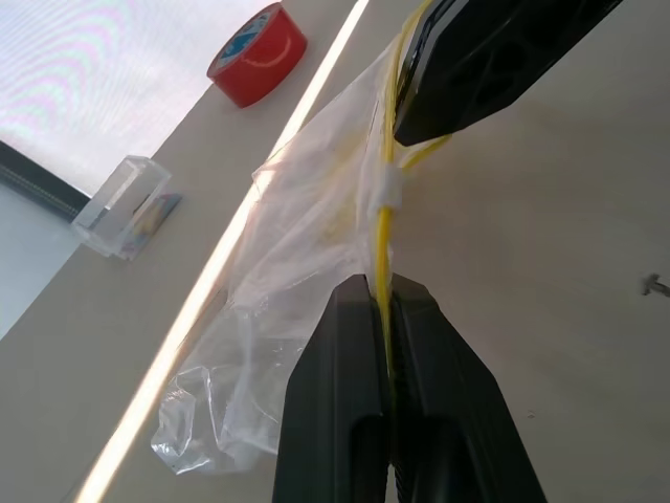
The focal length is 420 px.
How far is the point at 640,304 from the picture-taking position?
0.373ft

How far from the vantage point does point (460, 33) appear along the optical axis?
0.094 meters

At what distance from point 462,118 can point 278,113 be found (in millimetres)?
306

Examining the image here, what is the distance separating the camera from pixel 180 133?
1.919ft

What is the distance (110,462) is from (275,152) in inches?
9.45

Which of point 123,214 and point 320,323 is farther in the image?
point 123,214

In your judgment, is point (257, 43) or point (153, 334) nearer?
point (153, 334)

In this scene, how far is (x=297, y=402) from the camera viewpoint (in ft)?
0.210

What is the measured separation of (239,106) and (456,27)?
42.0 centimetres

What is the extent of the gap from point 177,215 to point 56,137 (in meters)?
0.493

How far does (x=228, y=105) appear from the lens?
511mm

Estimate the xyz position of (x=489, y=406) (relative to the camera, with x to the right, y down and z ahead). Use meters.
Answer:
(0.024, 0.023, 0.062)

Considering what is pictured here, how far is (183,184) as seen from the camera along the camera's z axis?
1.456 feet

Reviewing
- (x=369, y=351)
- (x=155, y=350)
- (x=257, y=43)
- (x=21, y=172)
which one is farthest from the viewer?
(x=21, y=172)

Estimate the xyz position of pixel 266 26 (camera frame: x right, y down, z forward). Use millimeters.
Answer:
(-68, -232, 419)

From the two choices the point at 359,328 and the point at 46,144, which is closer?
the point at 359,328

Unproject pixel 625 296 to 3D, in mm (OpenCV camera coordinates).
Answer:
(84, 12, 117)

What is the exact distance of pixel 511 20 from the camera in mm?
90

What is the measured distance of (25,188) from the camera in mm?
708

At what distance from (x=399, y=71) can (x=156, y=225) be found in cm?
35.5

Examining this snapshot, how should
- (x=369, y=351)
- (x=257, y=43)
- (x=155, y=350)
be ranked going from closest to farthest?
(x=369, y=351), (x=155, y=350), (x=257, y=43)

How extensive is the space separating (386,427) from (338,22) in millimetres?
462

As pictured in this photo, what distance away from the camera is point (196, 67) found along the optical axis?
2.586 ft
